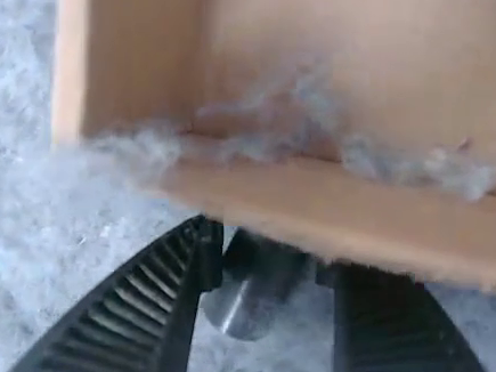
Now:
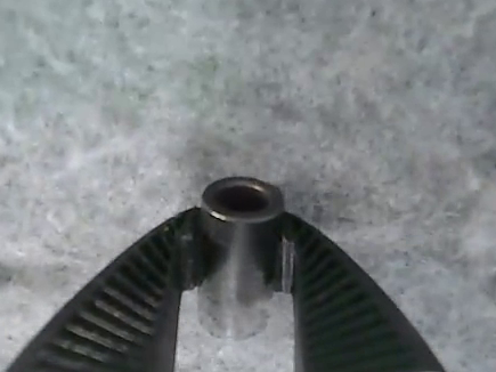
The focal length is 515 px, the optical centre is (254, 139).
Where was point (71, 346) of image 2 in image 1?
on the gripper
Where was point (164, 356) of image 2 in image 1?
on the gripper
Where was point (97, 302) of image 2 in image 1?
on the gripper
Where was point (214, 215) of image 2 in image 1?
moved
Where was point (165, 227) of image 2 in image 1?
on the gripper
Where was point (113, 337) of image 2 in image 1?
on the gripper
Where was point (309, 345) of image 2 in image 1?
on the gripper
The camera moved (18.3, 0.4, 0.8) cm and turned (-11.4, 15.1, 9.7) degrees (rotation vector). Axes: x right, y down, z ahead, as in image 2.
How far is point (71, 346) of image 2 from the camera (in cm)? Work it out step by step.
Same point in image 1: it moves with the camera, so can't triangulate
Depth ≈ 8.3 cm
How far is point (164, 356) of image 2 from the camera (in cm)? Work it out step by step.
Same point in image 1: it moves with the camera, so can't triangulate
Depth ≈ 9.0 cm
